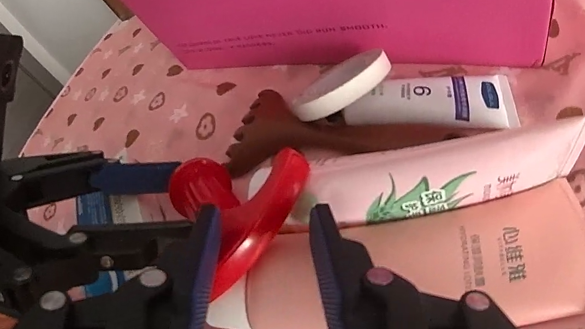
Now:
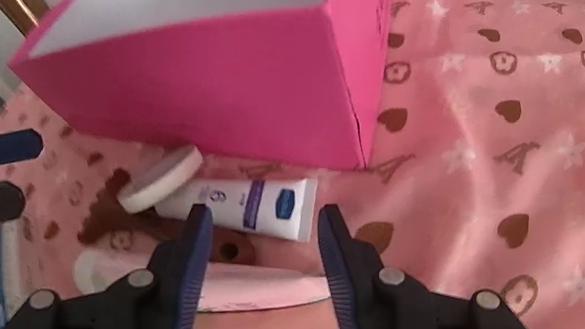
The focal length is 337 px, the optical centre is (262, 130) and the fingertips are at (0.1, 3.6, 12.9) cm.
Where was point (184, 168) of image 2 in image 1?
[379, 64]
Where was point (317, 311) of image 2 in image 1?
[554, 190]
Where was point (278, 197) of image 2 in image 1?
[481, 89]
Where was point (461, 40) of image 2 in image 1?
out of view
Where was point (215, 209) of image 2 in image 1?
[422, 104]
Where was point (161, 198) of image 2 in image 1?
[356, 98]
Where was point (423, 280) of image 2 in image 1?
out of view
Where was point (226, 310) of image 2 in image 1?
[479, 198]
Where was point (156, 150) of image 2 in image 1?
[308, 68]
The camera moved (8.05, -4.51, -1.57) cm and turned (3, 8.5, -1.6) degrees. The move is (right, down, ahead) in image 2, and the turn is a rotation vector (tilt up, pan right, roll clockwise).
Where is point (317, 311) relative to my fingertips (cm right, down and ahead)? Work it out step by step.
In image 1: (554, 190)
Lens distortion: too large to triangulate
Depth ~ 13.5 cm
Right of the camera ~ 2.5 cm
Down from the camera ~ 8.2 cm
Offset = (right, down, depth) - fingertips = (2.5, 8.2, 13.5) - (0.1, 3.6, 12.9) = (2.4, 4.6, 0.6) cm
Would the fingertips close on that exact spot? no
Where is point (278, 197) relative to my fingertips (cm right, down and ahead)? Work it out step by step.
In image 1: (481, 89)
Lens distortion: too large to triangulate
Depth ~ 17.4 cm
Right of the camera = (x - centre x) * depth / focal length = (278 - 262) * 17.4 / 337 = 0.8 cm
Down from the camera = (y - centre y) * depth / focal length = (197 - 130) * 17.4 / 337 = 3.5 cm
Offset = (right, down, depth) - fingertips = (0.8, 3.5, 17.4) - (0.1, 3.6, 12.9) = (0.7, -0.1, 4.5) cm
Would the fingertips close on that exact spot? no
